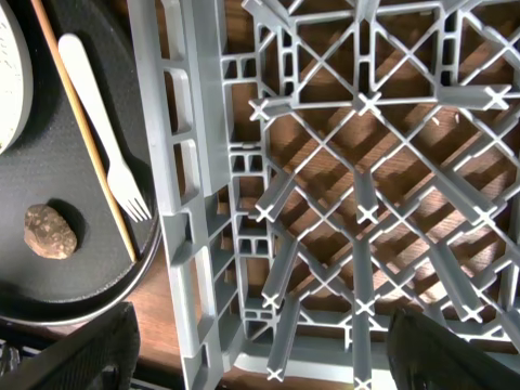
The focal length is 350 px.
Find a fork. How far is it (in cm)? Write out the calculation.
Location: (105, 119)
Edge pixels: (63, 34), (138, 221)
Apparent span = sqrt((138 - 63)**2 + (221 - 34)**2) = 201 px
True span ~ 16.4 cm
Depth = focal length * true span / apparent span = 350 * 16.4 / 201 = 28.6 cm
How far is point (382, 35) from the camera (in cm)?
21.9
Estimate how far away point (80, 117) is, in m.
0.297
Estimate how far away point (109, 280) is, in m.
0.344
